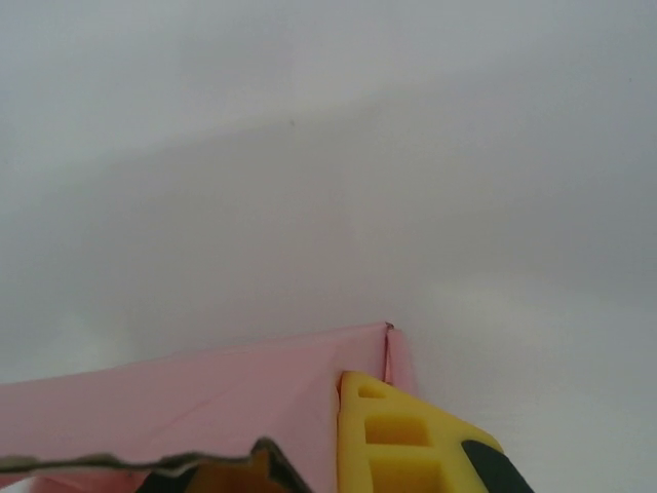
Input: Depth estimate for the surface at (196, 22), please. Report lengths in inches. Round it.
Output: 11 inches.
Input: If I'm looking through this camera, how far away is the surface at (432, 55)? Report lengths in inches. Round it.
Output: 9 inches.
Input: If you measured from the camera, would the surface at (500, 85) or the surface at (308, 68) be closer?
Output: The surface at (500, 85).
